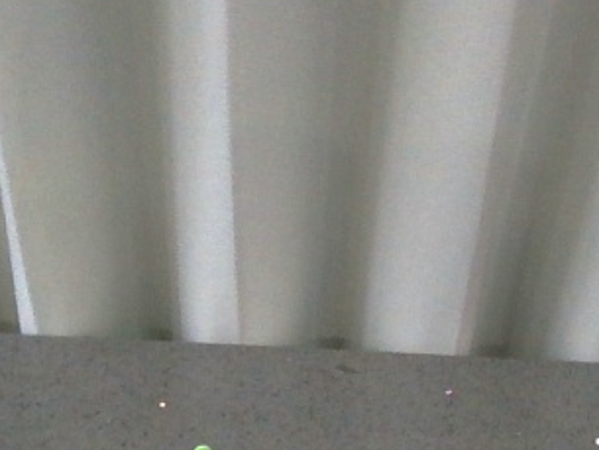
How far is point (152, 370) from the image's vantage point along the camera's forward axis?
588 mm

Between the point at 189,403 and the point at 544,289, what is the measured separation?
306 mm

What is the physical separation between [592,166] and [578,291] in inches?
3.97

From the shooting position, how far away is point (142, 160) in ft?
1.964

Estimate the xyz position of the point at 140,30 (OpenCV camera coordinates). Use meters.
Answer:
(-0.107, -0.130, 0.553)

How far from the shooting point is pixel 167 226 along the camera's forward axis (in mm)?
610

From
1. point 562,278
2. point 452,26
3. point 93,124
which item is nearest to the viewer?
point 452,26

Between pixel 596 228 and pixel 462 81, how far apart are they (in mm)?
166

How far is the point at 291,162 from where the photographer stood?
56.3 cm

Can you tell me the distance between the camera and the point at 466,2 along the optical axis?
0.499m

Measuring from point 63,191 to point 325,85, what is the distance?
20.3 cm

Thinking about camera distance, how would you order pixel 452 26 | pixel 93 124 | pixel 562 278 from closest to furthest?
pixel 452 26 → pixel 93 124 → pixel 562 278

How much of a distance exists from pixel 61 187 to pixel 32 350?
133 millimetres

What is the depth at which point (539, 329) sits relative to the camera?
25.79 inches

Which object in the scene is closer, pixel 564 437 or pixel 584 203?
pixel 564 437

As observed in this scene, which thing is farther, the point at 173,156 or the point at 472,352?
the point at 472,352

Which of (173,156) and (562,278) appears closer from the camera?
(173,156)

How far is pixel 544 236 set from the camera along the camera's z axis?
0.635 metres

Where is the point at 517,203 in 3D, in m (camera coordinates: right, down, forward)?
(0.167, -0.016, 0.606)

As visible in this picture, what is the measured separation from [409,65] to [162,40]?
16.6 cm

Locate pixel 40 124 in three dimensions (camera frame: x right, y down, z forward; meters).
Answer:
(-0.177, -0.067, 0.550)

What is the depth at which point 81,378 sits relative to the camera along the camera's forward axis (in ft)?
1.893

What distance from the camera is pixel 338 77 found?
55.0cm
